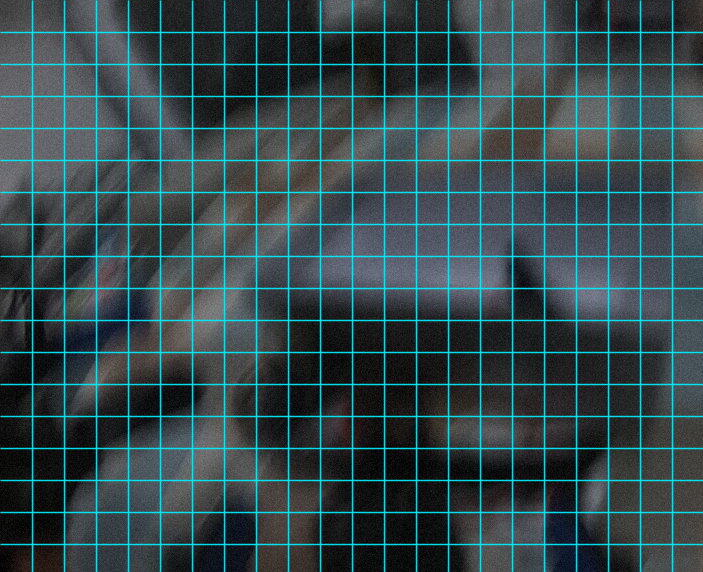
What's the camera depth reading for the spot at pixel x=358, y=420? 6.9 inches.
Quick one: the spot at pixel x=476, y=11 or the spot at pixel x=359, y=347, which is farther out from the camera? The spot at pixel x=476, y=11.
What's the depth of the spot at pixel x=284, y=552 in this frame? 6.3 inches.
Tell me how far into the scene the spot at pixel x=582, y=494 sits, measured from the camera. 4.6 inches.
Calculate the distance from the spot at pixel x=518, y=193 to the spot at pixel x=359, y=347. 4.1 inches.
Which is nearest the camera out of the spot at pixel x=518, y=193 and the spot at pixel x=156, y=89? The spot at pixel x=518, y=193.
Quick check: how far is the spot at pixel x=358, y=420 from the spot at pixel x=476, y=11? 67.4 inches.
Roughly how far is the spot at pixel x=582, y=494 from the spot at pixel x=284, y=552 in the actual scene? 4.9 inches.
